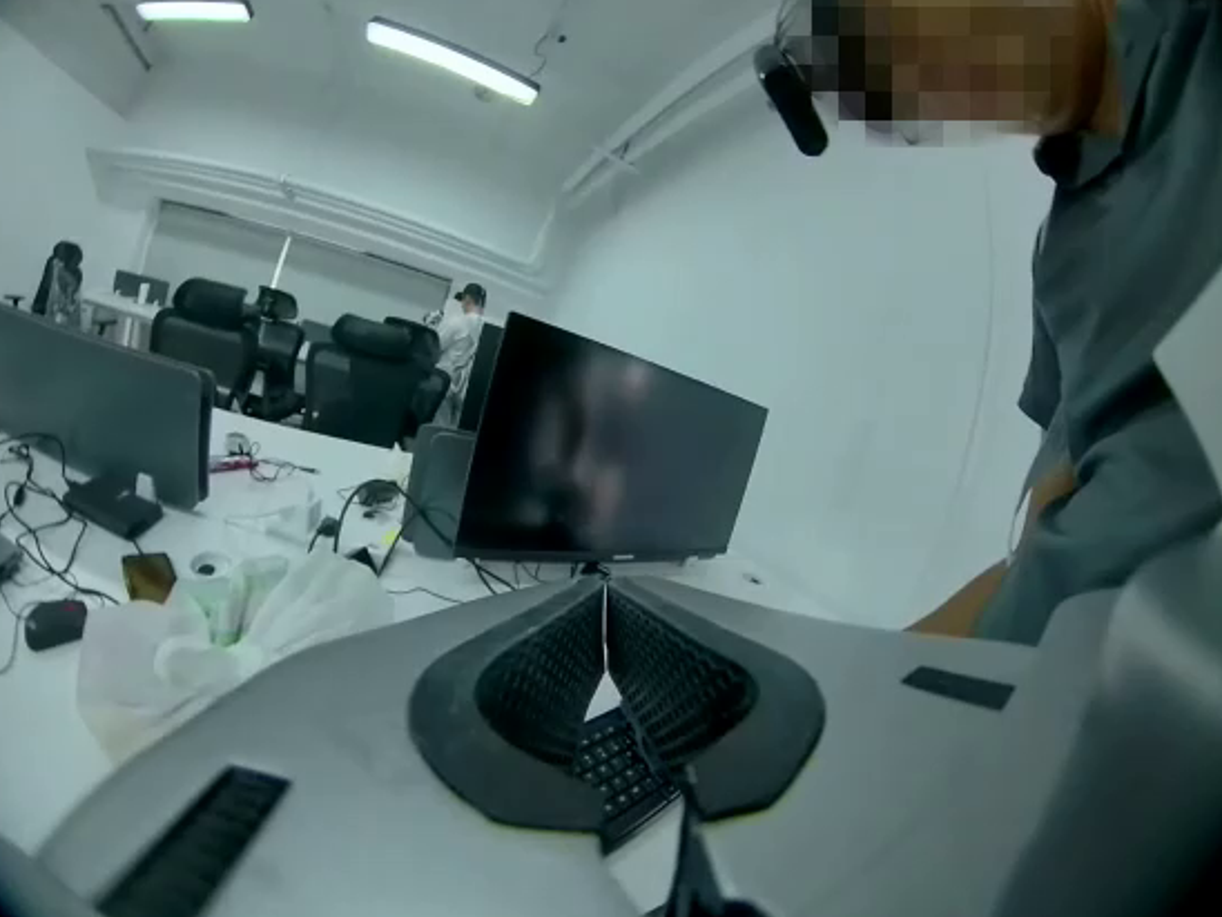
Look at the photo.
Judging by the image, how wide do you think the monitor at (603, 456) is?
Approximately 35.6 cm.
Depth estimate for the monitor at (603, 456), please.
Approximately 53.8 cm.
